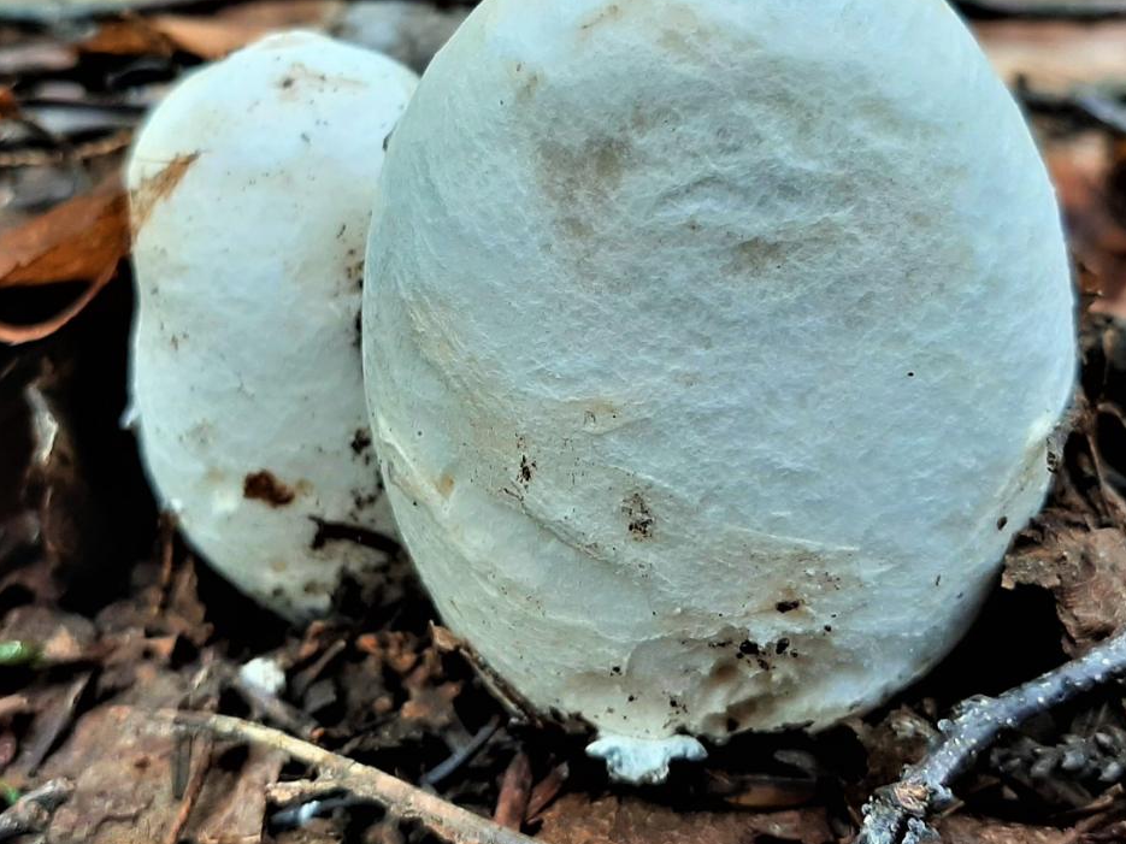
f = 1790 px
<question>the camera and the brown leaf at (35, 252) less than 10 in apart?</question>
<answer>Yep.</answer>
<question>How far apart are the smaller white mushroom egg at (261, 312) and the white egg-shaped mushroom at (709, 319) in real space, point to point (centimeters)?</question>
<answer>3.4</answer>
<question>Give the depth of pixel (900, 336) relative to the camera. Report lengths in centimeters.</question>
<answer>9.4</answer>
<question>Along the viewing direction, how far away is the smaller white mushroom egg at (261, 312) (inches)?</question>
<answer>4.5</answer>
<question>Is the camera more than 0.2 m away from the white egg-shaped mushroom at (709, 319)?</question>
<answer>Nope.</answer>
